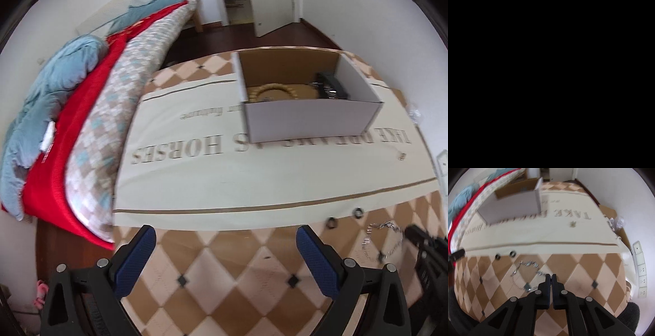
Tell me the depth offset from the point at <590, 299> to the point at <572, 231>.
98 mm.
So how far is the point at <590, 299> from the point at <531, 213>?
209 mm.
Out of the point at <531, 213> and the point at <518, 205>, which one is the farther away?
The point at <531, 213>.
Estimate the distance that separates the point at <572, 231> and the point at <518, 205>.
137 mm.
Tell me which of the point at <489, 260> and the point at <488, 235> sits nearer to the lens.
The point at <489, 260>.
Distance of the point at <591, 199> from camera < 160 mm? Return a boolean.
False
